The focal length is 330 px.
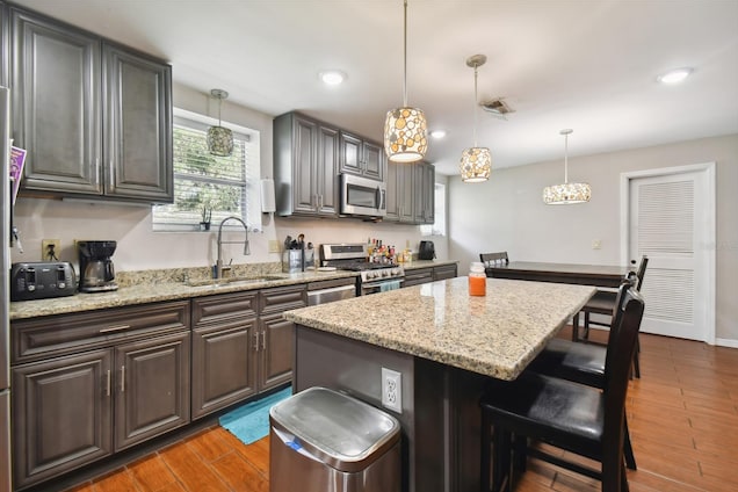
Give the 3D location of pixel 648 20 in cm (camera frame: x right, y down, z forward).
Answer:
(150, -121, 176)

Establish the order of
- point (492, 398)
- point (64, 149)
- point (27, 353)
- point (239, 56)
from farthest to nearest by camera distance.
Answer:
point (239, 56) → point (64, 149) → point (27, 353) → point (492, 398)

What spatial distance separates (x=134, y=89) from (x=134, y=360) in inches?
63.4

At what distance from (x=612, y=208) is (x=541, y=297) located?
11.5ft

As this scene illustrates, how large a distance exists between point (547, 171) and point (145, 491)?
213 inches

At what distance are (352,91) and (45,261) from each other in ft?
7.44

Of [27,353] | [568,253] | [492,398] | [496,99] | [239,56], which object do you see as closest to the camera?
[492,398]

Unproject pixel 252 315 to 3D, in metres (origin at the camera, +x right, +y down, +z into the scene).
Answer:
(-0.81, 0.48, 2.29)

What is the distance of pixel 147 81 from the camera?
6.82ft

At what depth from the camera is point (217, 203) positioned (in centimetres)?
283

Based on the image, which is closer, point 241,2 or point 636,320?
point 636,320

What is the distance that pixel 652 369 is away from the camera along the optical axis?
9.76ft

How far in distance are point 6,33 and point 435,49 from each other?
2236 mm

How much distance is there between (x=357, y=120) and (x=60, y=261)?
2504 millimetres

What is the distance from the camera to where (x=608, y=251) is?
14.2ft

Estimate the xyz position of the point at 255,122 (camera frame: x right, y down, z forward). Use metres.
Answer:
(-1.04, -1.13, 3.00)

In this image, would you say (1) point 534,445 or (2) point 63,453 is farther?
(1) point 534,445

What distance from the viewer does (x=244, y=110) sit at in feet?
9.56

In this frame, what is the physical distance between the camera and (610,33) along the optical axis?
1866 mm

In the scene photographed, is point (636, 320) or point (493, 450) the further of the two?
point (493, 450)

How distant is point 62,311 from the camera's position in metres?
1.49

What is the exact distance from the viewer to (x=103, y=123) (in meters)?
1.90

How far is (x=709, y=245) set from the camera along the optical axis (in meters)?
3.69
